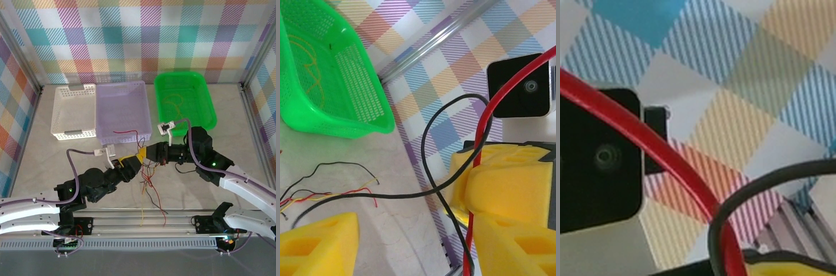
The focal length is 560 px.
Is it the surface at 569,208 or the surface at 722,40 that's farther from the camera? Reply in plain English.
the surface at 722,40
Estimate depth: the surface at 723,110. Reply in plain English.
It's roughly 71.3 centimetres from the lens.
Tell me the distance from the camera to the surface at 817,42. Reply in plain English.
The depth is 69.8 centimetres.
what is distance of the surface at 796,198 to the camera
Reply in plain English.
I'd say 76.4 centimetres.
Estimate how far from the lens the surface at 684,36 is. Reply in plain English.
The surface at 684,36 sits about 67.6 centimetres away.
